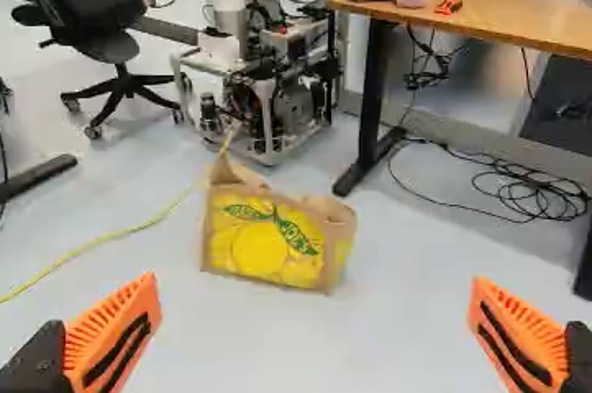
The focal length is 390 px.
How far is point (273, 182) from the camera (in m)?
1.603
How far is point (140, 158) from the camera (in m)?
1.723
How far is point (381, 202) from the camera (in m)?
1.523
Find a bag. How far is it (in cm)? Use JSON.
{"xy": [263, 234], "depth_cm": 115.9}
